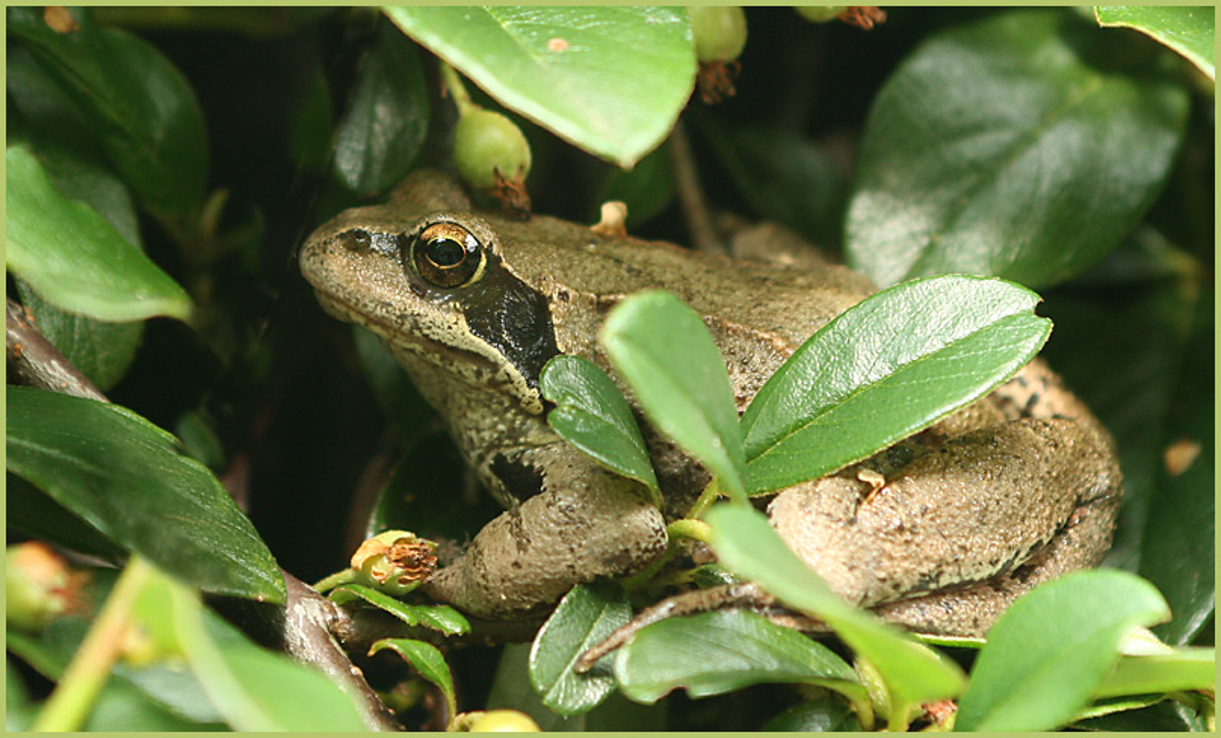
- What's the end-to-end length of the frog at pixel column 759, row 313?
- ~7.0 cm
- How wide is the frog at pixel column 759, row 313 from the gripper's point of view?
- ~3.0 cm
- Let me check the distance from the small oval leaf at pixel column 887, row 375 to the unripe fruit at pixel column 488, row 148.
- ~4.3 cm
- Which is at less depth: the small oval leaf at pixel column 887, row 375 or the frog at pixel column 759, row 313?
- The small oval leaf
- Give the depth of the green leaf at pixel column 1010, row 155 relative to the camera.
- ~13.6 cm
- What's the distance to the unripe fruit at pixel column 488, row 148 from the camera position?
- ~12.4 cm
